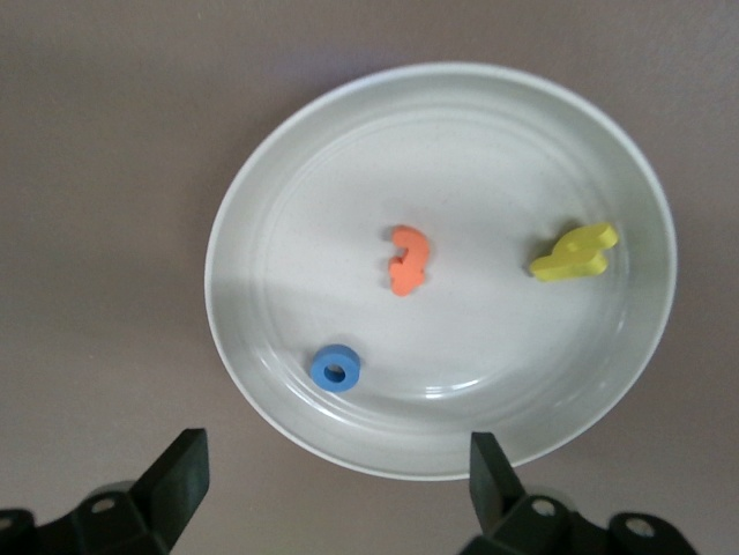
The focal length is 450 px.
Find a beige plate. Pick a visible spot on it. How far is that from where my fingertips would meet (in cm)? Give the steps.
Where the fingertips would meet: at (342, 442), depth: about 16.4 cm
Beige plate: at (498, 174), depth: about 18.5 cm
Forward = object depth - fingertip depth = 18.5 - 16.4 = 2.1 cm
Right of the fingertips: about 6.3 cm
Down from the fingertips: about -10.3 cm
Straight-line distance = sqrt(forward^2 + right^2 + down^2) = sqrt(2.1^2 + 6.3^2 + (-10.3)^2) = 12.3 cm
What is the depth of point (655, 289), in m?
0.189
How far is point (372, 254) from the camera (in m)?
0.203
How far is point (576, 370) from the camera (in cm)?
21.8
